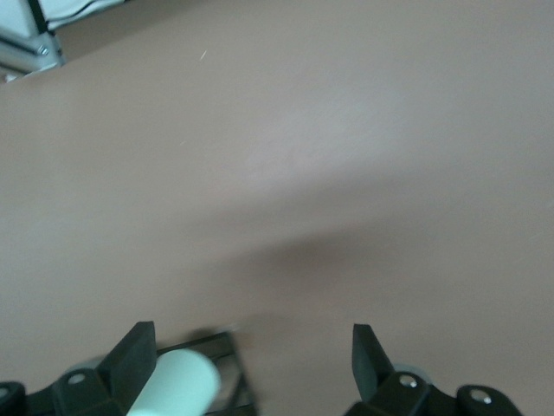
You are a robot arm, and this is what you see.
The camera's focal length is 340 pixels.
<question>Estimate how far from the lens the mint cup at 172,385 is.
Options: 33.5 cm | 23.3 cm</question>
<answer>33.5 cm</answer>
<question>depth of point 254,108
Options: 147.2 cm | 41.1 cm | 77.7 cm | 278.6 cm</question>
<answer>41.1 cm</answer>
<question>Find out if point 48,353 is farther than 100 cm from the camera
Options: Yes | No</question>
<answer>No</answer>
<question>If I'm looking through this camera, how far away is point 216,308?
Options: 45.1 cm | 21.9 cm</question>
<answer>45.1 cm</answer>
<question>How far does point 480,342 lie from the point of view of this shot?
Options: 195.4 cm | 116.9 cm | 70.0 cm | 41.9 cm</question>
<answer>41.9 cm</answer>
<question>Is point 325,241 more distant from the camera than 60 cm?
Options: Yes | No</question>
<answer>No</answer>
<question>How much is the distance from point 325,241 to the mint cup at 172,385?
Options: 23.3 cm | 13.2 cm</question>
<answer>23.3 cm</answer>
<question>From the camera, how far is point 60,141?
Options: 23.3 cm | 44.4 cm</question>
<answer>44.4 cm</answer>
